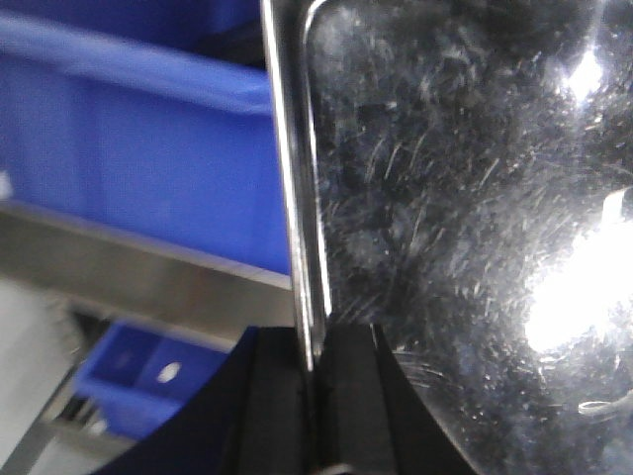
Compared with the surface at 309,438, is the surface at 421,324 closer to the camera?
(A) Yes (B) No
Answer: (B)
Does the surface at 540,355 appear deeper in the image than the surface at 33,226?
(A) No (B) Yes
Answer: (A)
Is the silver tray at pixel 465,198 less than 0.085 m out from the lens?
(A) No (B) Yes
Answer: (A)
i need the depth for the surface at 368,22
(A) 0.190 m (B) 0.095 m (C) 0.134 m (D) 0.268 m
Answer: (C)
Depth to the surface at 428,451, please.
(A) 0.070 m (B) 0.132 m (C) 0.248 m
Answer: (A)
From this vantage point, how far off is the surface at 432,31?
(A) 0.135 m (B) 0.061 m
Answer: (A)
